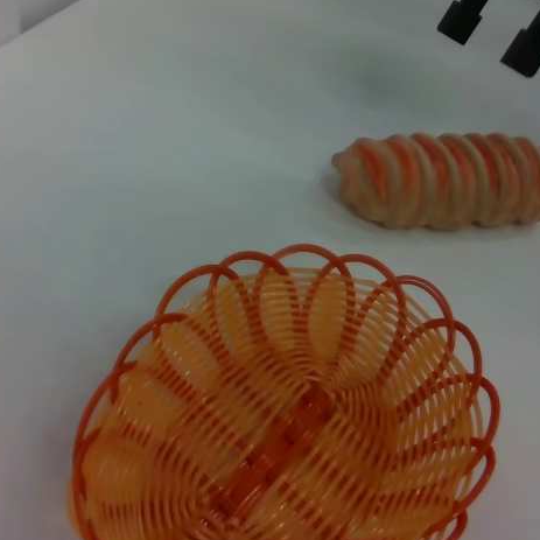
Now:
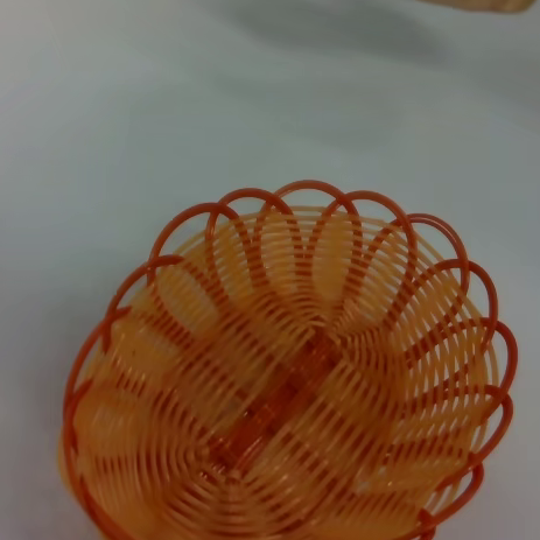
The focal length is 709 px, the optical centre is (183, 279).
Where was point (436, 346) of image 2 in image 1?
[426, 401]
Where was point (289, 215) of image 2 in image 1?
[286, 276]
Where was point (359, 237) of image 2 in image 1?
[352, 297]
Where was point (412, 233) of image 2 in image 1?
[401, 294]
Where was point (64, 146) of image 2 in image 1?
[78, 210]
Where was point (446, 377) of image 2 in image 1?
[434, 430]
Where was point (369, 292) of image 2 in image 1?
[362, 348]
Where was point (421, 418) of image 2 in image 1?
[411, 469]
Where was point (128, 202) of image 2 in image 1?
[137, 262]
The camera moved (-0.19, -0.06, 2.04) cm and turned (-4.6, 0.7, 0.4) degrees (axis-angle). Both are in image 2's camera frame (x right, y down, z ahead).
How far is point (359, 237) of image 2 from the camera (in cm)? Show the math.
In image 1: (352, 297)
Lens distortion: small
With the camera's turn undone = (352, 297) rotated by (4.6, -0.7, -0.4) degrees = (343, 239)
Parallax in x = 343 - 359 = -16 px
Pixels from centre = 343 - 183 = 160 px
Depth = (focal length * move right - pixels from centre * move ahead) / parallax = (709 * (-0.19) - 160 * 2.04) / (-16) = (-134.71 - 326.4) / (-16) = -461.11 / (-16) = 28.8 cm
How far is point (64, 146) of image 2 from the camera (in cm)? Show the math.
In image 1: (78, 210)
Lens distortion: small
With the camera's turn undone = (78, 210) rotated by (4.6, -0.7, -0.4) degrees = (67, 153)
Parallax in y = 153 - 146 = 7 px, too small to triangulate
Depth ≈ 35.6 cm
